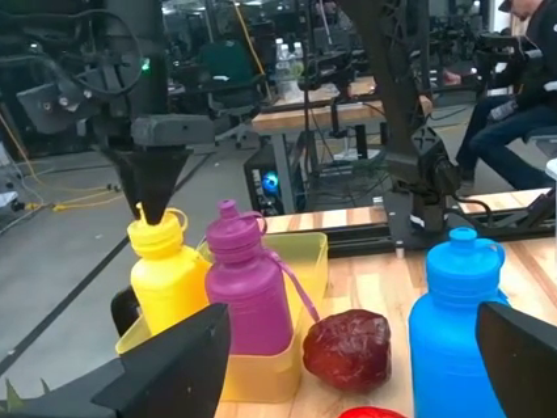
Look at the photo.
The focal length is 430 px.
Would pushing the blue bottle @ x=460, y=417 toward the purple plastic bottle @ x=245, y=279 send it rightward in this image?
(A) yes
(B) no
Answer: B
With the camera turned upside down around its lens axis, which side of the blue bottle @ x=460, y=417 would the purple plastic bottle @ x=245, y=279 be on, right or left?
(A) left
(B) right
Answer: B
